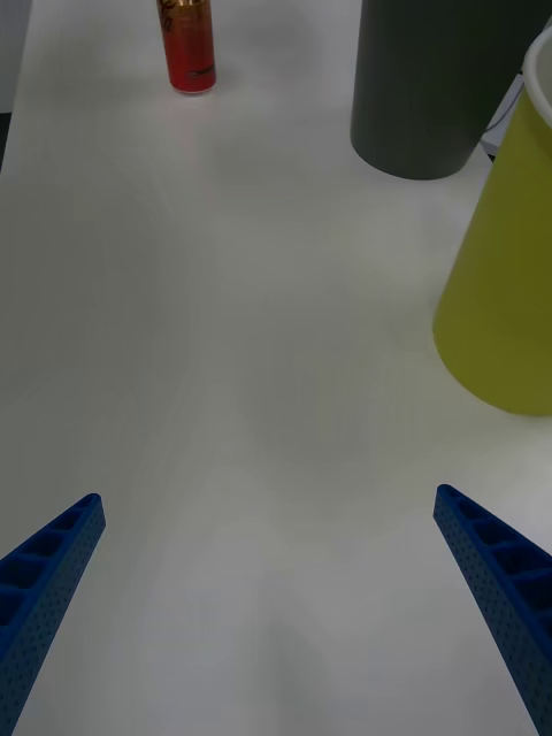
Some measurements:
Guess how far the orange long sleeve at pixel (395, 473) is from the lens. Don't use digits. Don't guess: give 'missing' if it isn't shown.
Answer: missing
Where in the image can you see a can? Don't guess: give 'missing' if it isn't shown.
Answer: (191, 46)
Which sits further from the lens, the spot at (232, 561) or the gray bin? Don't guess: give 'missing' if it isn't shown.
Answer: the gray bin
